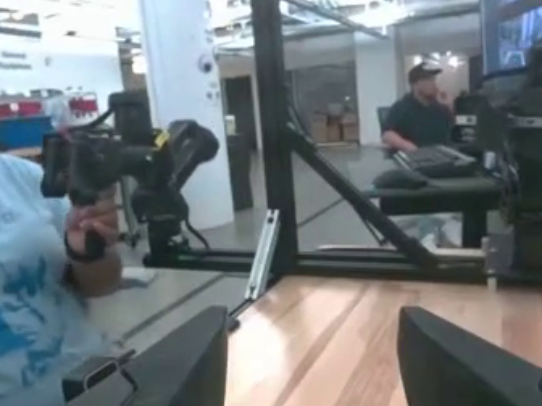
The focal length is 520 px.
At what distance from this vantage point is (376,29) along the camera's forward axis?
4.67 m

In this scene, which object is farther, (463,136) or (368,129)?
(368,129)

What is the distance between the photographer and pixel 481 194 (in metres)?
1.14

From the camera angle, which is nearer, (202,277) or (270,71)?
(270,71)

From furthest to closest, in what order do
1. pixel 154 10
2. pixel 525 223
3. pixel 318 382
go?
pixel 154 10
pixel 525 223
pixel 318 382

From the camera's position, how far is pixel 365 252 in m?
0.85

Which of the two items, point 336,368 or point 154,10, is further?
point 154,10

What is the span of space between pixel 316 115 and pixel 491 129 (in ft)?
14.26

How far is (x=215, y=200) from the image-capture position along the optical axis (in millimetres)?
4371

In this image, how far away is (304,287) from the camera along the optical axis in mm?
780

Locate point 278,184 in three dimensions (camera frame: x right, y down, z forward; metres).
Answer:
(0.011, -0.028, 0.818)

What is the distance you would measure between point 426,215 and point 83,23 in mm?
4349

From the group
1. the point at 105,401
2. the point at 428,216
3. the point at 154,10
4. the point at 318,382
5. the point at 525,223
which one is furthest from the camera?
the point at 154,10

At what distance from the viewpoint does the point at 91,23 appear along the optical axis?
15.484 feet

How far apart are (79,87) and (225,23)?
141.8 cm

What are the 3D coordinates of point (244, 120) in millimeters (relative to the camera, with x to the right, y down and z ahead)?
(-241, -748, 4829)

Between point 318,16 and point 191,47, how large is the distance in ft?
4.15

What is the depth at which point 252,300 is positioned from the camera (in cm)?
74.5

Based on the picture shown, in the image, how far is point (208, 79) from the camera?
4229 millimetres

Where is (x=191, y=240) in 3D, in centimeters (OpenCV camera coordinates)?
(-14.7, 7.0, 96.6)

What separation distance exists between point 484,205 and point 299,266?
20.75 inches

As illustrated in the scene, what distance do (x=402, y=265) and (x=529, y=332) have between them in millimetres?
237

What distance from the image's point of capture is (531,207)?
674mm
